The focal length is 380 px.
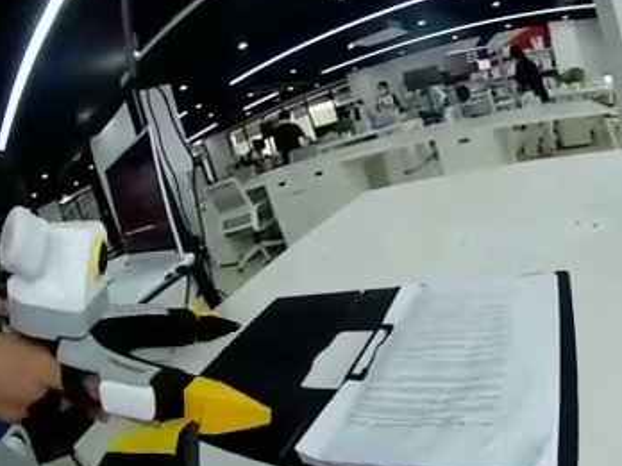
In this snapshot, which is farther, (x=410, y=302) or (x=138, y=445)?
(x=410, y=302)

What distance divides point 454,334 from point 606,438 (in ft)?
0.647

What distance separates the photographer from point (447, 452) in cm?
22.6

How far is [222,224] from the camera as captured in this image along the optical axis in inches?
140.68

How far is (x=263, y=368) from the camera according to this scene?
472 mm

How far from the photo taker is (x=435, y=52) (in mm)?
5805

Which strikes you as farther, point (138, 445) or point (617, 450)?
point (617, 450)

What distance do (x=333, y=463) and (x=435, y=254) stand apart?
0.419 m

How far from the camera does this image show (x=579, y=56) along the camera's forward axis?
4.805 metres

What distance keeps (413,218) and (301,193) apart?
2184 mm

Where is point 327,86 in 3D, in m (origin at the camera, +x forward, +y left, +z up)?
(5.964, -0.181, 2.429)

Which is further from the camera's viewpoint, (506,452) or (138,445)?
(506,452)

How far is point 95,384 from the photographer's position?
0.176m

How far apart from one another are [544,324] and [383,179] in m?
3.258

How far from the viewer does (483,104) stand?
3619mm

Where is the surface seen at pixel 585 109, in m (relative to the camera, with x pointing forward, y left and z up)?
(1.981, -1.794, 0.916)

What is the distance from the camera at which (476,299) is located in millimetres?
410

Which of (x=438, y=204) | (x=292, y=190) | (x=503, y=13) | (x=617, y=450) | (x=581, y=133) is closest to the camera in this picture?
(x=617, y=450)

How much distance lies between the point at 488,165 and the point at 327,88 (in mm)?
4294

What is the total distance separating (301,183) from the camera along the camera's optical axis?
9.700 ft

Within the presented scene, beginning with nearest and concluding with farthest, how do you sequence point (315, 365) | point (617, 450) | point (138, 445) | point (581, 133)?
point (138, 445)
point (617, 450)
point (315, 365)
point (581, 133)

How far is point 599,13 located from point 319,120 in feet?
15.001

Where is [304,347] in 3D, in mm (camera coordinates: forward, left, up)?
(487, 12, -150)
